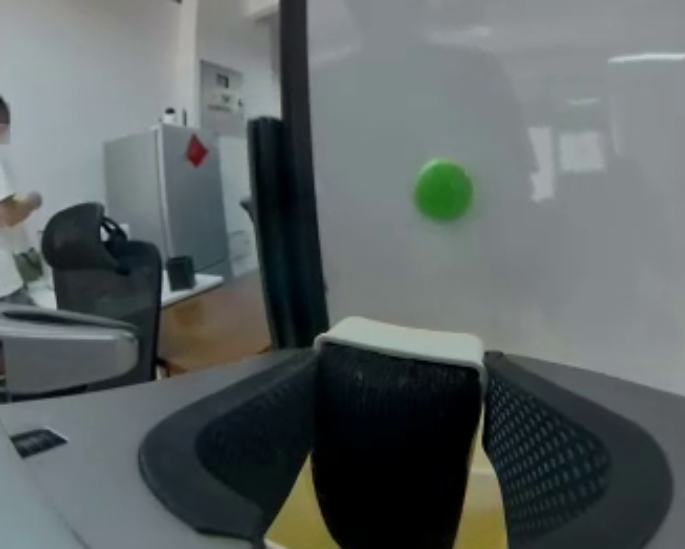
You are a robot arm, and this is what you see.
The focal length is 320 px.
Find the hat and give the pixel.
No hat in this image.
I wonder if the point at (187, 288) is further away from the camera than the black eraser. Return a boolean.
True
